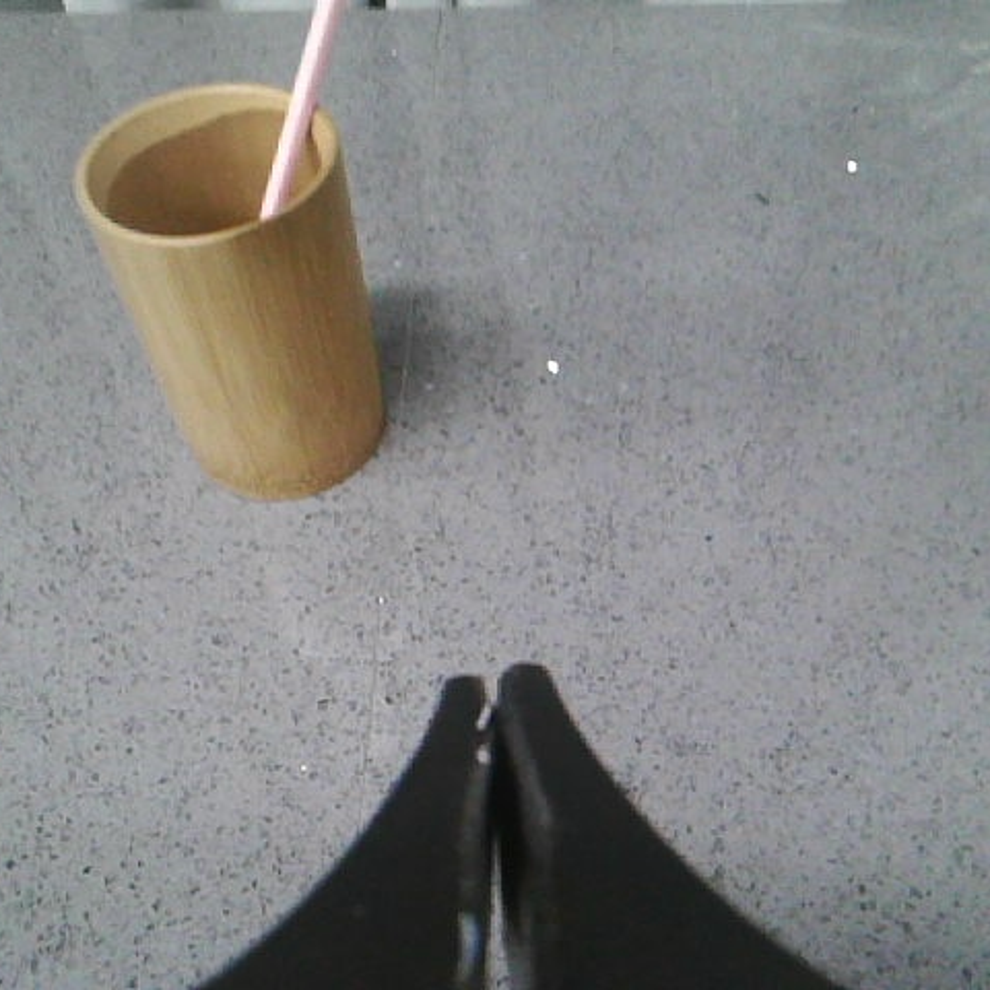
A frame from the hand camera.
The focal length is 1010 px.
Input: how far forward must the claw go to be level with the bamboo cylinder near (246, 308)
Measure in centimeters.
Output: 21.0 cm
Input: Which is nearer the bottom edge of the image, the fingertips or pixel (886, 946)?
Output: Pixel (886, 946)
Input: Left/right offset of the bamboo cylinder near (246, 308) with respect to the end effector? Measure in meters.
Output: Left 0.079 m
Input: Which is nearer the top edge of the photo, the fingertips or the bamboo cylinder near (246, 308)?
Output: The bamboo cylinder near (246, 308)
